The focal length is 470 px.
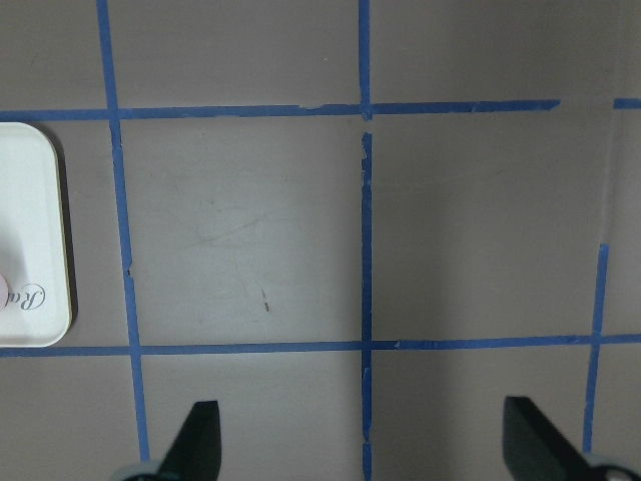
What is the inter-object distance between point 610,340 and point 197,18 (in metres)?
0.53

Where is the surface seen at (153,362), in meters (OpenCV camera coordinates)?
(-0.188, 0.131, 0.503)

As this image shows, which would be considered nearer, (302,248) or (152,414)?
(302,248)

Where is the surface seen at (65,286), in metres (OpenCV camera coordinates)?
(-0.269, 0.047, 0.480)

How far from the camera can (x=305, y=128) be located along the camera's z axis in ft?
1.47

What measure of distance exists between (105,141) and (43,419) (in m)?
0.32

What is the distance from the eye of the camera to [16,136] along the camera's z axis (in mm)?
445

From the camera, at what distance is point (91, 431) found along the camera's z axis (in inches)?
20.53

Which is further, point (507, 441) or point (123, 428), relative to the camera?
point (123, 428)

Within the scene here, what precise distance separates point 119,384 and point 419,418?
0.33 meters

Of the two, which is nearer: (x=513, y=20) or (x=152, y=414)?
(x=513, y=20)

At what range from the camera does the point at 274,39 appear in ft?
1.41

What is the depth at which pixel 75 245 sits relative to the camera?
1.552 ft

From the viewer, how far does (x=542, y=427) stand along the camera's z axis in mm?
117

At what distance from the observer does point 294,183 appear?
0.46 metres

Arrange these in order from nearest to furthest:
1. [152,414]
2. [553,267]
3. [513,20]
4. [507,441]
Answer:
[507,441] → [513,20] → [553,267] → [152,414]

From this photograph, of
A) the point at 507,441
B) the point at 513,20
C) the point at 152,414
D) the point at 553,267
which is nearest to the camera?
the point at 507,441

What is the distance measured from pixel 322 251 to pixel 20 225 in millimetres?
302

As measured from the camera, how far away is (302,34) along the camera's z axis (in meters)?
0.43

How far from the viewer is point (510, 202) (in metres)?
0.47

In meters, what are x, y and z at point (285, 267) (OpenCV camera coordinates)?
(-0.044, 0.028, 0.481)

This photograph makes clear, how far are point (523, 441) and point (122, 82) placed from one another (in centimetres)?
44.5

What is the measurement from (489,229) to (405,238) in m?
0.09
